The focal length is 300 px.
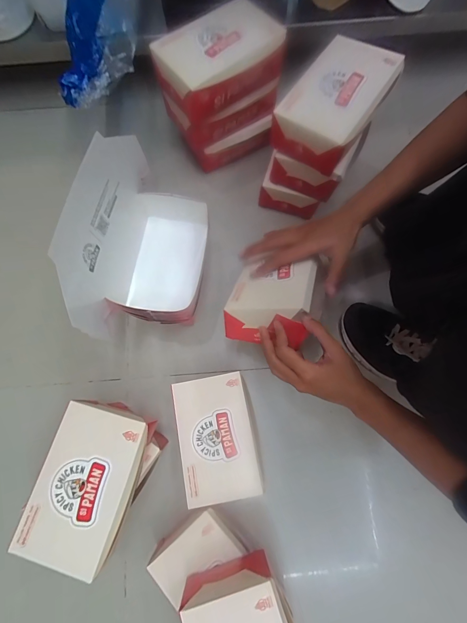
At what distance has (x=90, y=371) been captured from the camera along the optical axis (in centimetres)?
52.5

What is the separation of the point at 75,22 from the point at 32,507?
0.66 metres

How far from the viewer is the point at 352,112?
40.9 centimetres

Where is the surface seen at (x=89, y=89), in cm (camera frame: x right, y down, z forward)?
(-21.9, -34.0, 46.5)

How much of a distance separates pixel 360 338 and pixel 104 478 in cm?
43.3

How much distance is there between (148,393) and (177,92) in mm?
477

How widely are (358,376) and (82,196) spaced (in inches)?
15.46

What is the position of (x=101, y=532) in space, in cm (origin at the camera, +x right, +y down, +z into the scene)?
(-15.3, 25.7, 34.5)

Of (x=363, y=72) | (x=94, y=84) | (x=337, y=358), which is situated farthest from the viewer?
(x=94, y=84)

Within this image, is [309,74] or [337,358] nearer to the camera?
[337,358]

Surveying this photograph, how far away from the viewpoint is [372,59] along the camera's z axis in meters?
0.43

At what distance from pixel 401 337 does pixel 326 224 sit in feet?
0.73

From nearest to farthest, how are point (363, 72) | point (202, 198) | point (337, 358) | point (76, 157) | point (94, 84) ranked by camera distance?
point (337, 358) < point (363, 72) < point (94, 84) < point (202, 198) < point (76, 157)

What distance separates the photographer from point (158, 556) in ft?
1.31

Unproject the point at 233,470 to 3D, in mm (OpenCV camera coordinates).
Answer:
(1, 230, 426)

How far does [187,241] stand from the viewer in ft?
1.72

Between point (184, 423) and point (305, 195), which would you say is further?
point (305, 195)

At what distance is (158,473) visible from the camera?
1.574ft

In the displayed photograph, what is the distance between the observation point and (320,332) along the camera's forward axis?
14.46 inches

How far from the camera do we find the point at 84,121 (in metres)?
0.64

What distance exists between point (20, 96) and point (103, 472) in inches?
30.77

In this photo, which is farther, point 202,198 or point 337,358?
point 202,198

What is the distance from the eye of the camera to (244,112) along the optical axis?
0.53 meters
